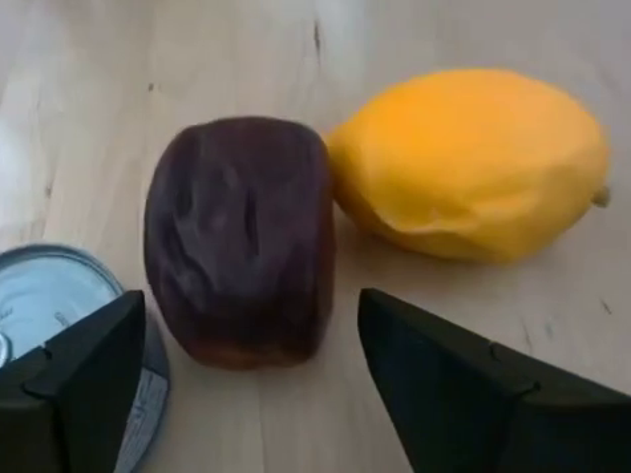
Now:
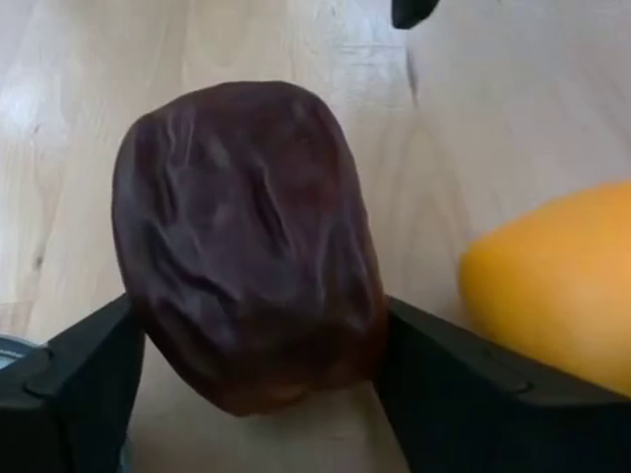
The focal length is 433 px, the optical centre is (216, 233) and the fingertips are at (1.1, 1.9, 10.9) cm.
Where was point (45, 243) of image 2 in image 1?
[52, 180]
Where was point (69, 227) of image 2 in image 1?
[69, 168]
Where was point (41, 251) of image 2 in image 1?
[50, 185]
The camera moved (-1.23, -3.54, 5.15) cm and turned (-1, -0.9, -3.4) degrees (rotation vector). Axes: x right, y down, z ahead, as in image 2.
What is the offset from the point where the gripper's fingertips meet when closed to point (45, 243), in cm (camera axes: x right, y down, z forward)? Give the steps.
In image 1: (52, 180)
Lens distortion: small
With the camera's turn undone = (52, 180) rotated by (1, 0.9, 3.4) degrees = (63, 163)
Shift in y = 163 - 243 = -80 px
Pixels from centre = 163 - 233 = -70 px
Depth = (focal length × move down - pixels from centre × move ahead) / shift = (433 × (-3.54) - (-70) × 5.15) / (-80) = (-1532.82 - (-360.5)) / (-80) = -1172.32 / (-80) = 14.7 cm
Right of the camera = (x - centre x) × depth / focal length = (45 - 216) × 14.7 / 433 = -5.8 cm
Down from the camera = (y - centre y) × depth / focal length = (243 - 233) × 14.7 / 433 = 0.3 cm
From the fingertips = (right, down, depth) - fingertips = (-5.8, 0.3, 14.7) - (1.1, 1.9, 10.9) = (-6.9, -1.6, 3.8) cm
Would the fingertips close on that exact spot? no
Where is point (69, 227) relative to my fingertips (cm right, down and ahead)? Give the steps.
In image 1: (69, 168)
Lens distortion: small
With the camera's turn undone = (69, 168) rotated by (1, 0.9, 3.4) degrees = (80, 152)
Shift in y = 152 - 227 = -75 px
Pixels from centre = 152 - 233 = -81 px
Depth = (focal length × move down - pixels from centre × move ahead) / shift = (433 × (-3.54) - (-81) × 5.15) / (-75) = (-1532.82 - (-417.15)) / (-75) = -1115.67 / (-75) = 14.9 cm
Right of the camera = (x - centre x) × depth / focal length = (69 - 216) × 14.9 / 433 = -5.1 cm
Down from the camera = (y - centre y) × depth / focal length = (227 - 233) × 14.9 / 433 = -0.2 cm
From the fingertips = (right, down, depth) - fingertips = (-5.1, -0.2, 14.9) - (1.1, 1.9, 10.9) = (-6.2, -2.1, 4.0) cm
Would the fingertips close on that exact spot? no
